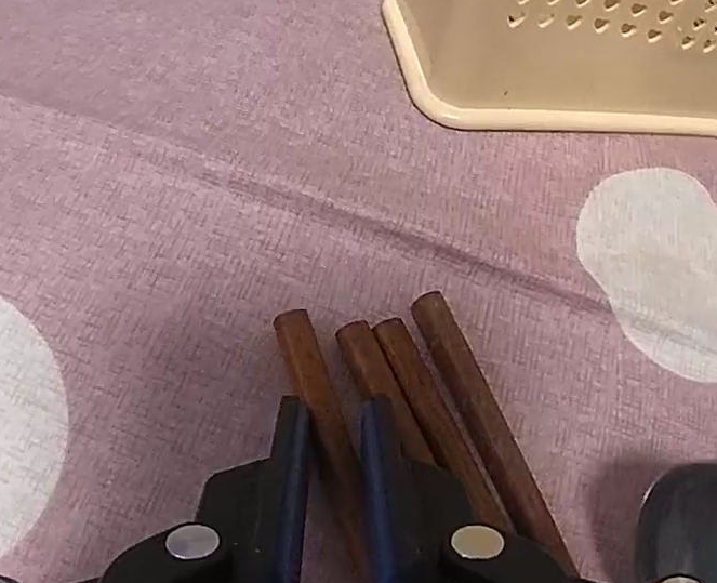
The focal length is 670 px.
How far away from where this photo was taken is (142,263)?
0.14m

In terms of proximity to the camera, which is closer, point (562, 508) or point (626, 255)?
point (562, 508)

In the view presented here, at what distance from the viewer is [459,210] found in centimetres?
16.5

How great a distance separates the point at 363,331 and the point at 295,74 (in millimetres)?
82

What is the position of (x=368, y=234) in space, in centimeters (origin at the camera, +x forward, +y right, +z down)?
(15.7, 0.2, -1.4)

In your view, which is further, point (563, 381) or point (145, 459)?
point (563, 381)

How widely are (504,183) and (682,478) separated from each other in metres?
0.09

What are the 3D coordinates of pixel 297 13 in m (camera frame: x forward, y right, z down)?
(0.193, -0.019, -0.086)

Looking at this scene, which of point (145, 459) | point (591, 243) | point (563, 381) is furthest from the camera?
point (591, 243)

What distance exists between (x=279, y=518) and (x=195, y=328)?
6.1 centimetres

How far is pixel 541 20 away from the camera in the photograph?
15.2 centimetres

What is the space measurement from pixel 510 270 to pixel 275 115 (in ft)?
0.24

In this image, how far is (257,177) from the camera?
15.9cm

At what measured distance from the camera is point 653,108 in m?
0.19

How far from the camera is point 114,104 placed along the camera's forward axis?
16.3 centimetres

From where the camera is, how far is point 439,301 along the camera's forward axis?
146mm

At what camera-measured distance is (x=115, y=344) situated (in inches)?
5.21

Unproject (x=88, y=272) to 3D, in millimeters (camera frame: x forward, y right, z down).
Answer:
(139, -60, -4)

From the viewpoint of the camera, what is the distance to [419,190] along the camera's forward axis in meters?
0.17

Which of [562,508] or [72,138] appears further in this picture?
[72,138]

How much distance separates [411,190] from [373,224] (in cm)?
1.5

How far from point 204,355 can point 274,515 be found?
2.18 inches

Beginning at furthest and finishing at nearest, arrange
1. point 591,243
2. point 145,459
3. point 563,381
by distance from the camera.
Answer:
point 591,243, point 563,381, point 145,459
